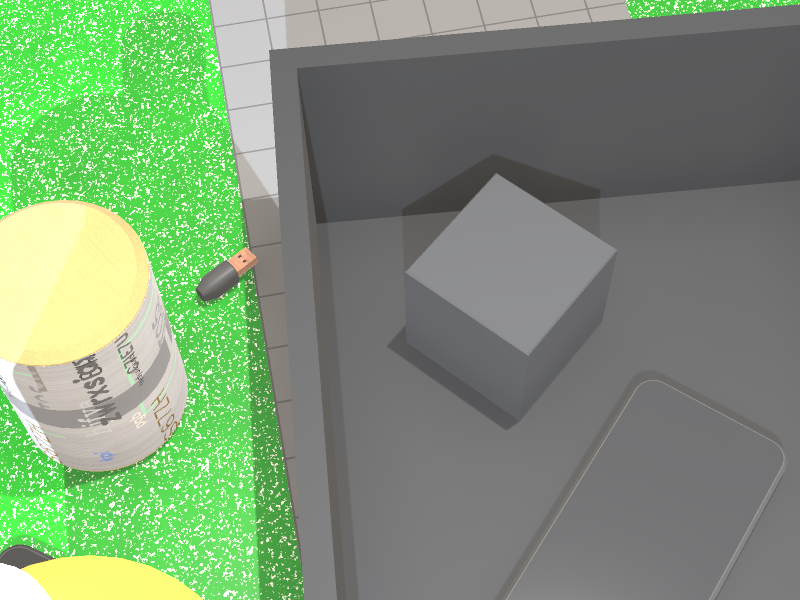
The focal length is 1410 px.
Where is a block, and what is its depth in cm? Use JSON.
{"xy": [507, 294], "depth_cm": 58.1}
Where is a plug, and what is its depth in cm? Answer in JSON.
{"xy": [225, 275], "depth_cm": 65.1}
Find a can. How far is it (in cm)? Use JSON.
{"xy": [86, 337], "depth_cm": 52.7}
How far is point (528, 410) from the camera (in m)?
0.625
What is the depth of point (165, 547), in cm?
60.1
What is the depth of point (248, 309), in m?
0.658
